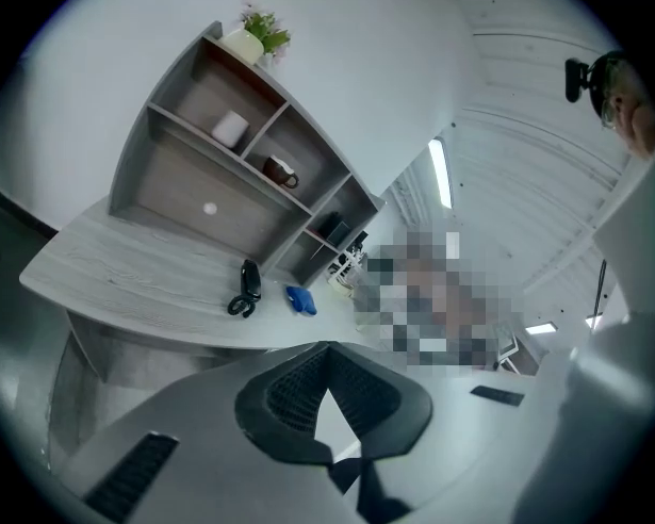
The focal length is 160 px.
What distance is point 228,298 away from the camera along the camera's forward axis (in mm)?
437

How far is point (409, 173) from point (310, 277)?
296.1 centimetres

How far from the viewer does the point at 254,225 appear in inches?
25.19

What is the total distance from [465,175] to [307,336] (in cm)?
263.7

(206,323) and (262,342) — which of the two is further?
(262,342)

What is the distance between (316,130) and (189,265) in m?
0.565

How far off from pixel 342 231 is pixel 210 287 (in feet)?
1.924

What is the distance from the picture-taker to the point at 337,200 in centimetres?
74.1

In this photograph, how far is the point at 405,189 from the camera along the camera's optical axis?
3175 millimetres

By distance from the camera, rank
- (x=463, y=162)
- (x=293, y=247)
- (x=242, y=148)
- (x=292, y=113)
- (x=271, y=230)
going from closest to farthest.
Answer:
1. (x=292, y=113)
2. (x=242, y=148)
3. (x=271, y=230)
4. (x=293, y=247)
5. (x=463, y=162)

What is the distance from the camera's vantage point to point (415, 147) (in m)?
0.733

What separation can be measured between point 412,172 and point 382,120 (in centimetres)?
254.8

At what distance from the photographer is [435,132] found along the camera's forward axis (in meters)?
0.715

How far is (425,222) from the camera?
3.675 meters

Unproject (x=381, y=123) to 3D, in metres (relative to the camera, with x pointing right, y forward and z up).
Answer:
(0.249, 0.579, 0.636)

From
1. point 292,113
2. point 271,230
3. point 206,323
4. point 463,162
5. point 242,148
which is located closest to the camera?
point 206,323

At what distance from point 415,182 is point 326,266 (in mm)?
3009

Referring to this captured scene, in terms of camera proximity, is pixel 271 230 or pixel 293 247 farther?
pixel 293 247

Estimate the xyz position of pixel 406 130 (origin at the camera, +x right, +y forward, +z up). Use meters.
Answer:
(0.408, 0.645, 0.681)

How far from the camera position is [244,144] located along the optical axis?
432mm

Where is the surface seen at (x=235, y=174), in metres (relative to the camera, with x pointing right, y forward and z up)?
(-0.323, 0.481, 0.311)

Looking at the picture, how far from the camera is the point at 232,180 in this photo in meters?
0.498

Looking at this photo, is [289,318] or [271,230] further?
[271,230]
